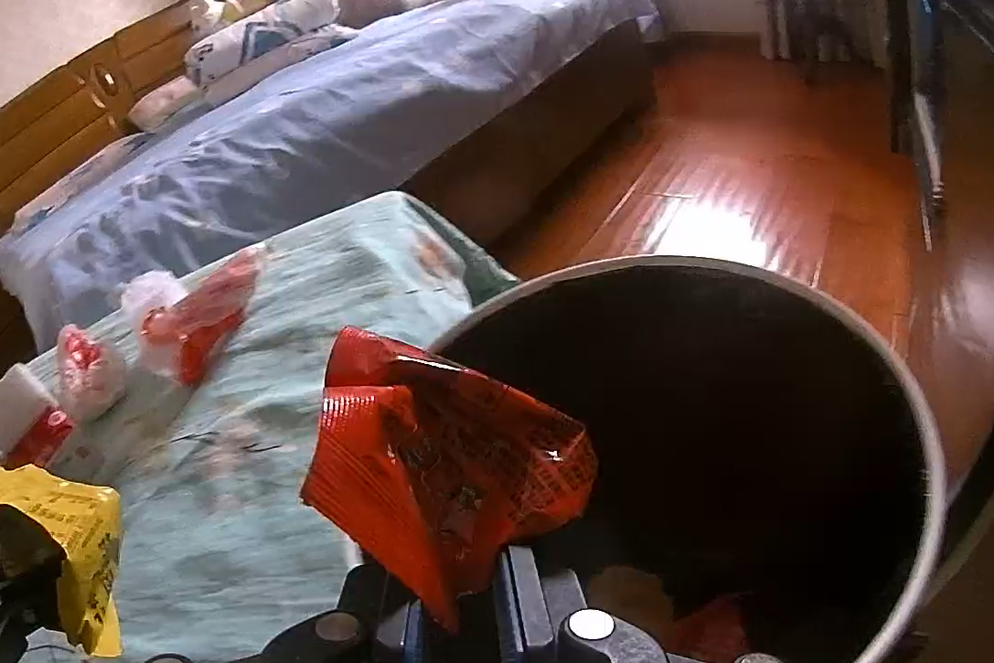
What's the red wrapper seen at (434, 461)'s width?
Approximately 44 mm.
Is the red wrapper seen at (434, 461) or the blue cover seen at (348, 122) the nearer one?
The red wrapper is closer to the camera.
